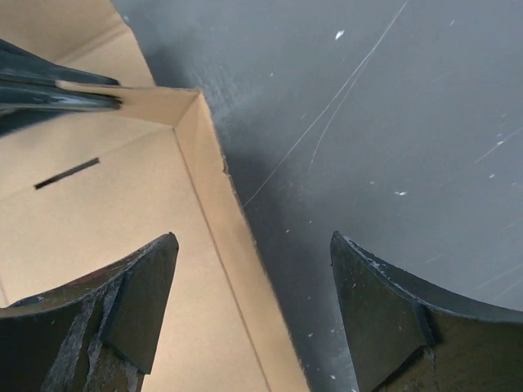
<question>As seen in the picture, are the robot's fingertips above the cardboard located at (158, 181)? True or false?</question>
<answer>False</answer>
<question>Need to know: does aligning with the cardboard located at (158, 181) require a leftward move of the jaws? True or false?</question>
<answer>True</answer>
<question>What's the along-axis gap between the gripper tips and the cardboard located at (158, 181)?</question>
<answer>7.1 cm</answer>
